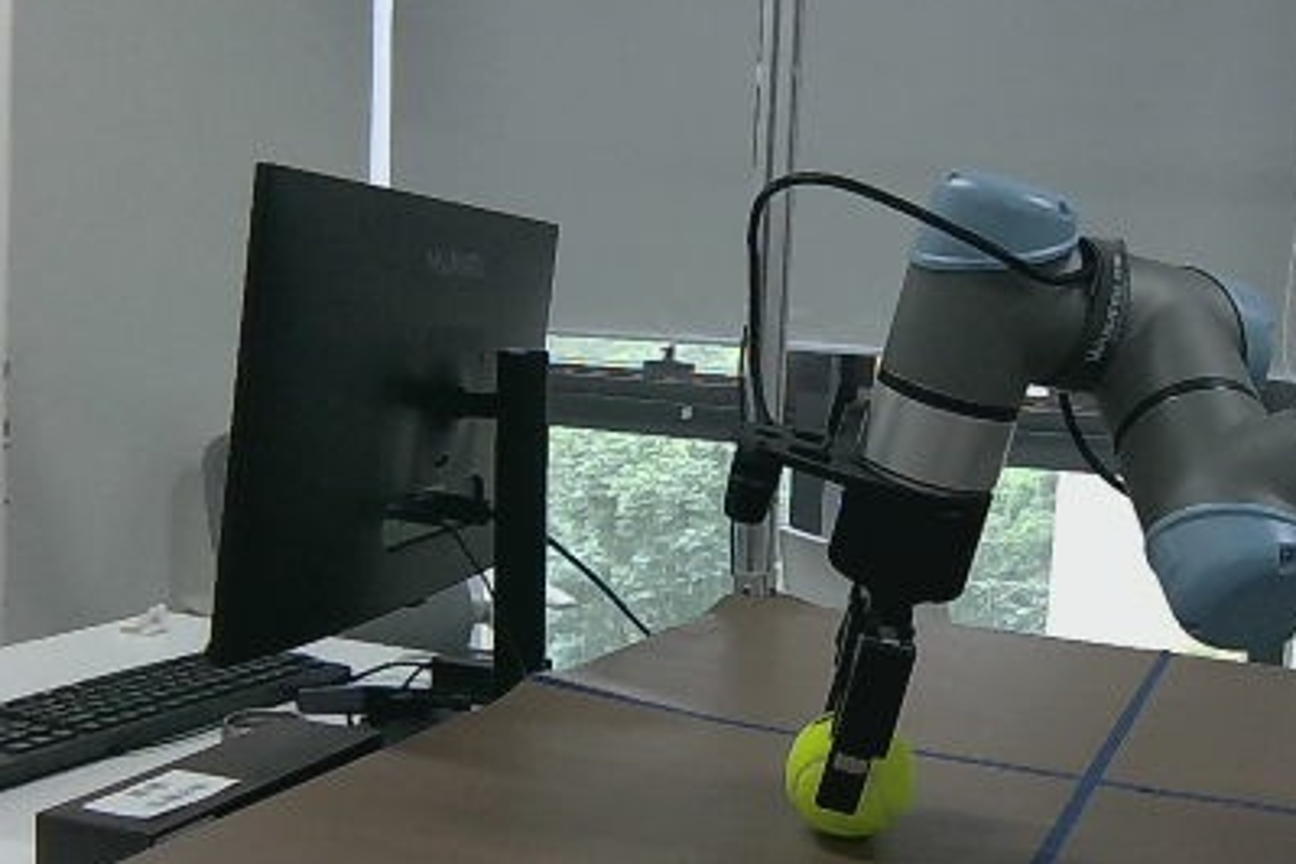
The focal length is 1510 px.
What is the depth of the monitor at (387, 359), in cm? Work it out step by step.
Real size ≈ 31.4 cm
Opposite edges: (376, 619), (395, 190)
Size in pixels = √((395 - 376)² + (619 - 190)²) = 429 px
Distance from the camera = focal length × real size / size in pixels = 1510 × 31.4 / 429 = 110.5 cm
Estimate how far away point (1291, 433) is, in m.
0.685
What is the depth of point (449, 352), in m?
1.193
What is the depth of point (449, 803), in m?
0.814
